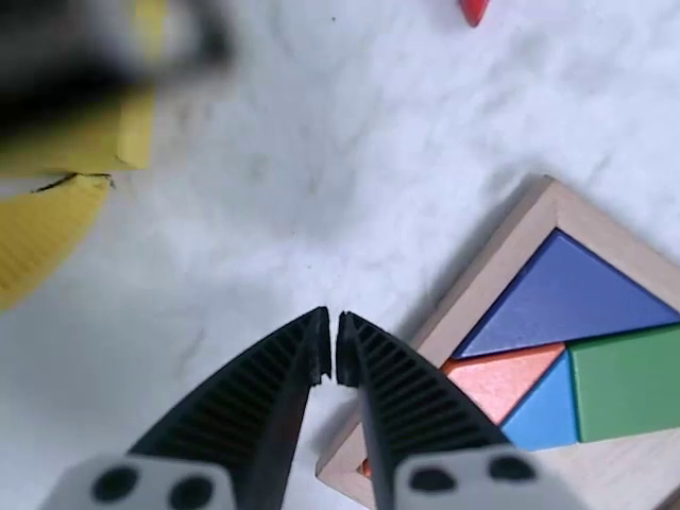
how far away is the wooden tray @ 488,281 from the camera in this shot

approximately 13.8 centimetres

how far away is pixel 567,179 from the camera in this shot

approximately 13.8 centimetres

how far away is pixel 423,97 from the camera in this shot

approximately 13.3 centimetres

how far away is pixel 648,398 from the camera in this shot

approximately 14.4 centimetres

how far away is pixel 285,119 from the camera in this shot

approximately 13.7 centimetres

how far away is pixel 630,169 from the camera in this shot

approximately 13.7 centimetres

